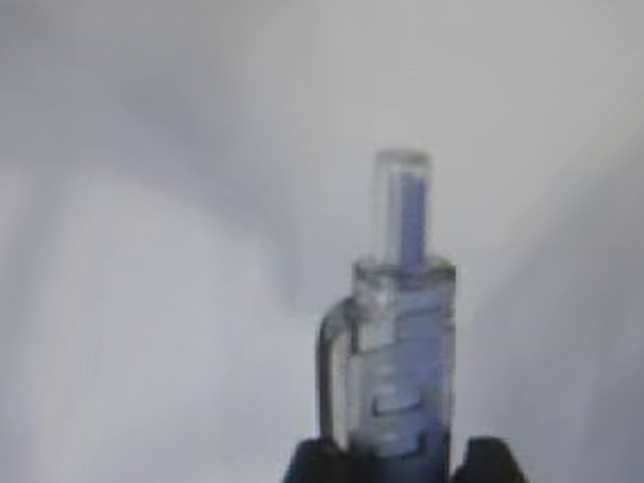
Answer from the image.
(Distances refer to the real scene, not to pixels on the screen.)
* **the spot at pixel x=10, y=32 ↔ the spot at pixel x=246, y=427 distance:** 6.8 cm
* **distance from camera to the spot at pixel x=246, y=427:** 17.1 cm
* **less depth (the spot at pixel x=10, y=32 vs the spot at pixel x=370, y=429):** The spot at pixel x=370, y=429
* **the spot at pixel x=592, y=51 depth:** 15.6 cm
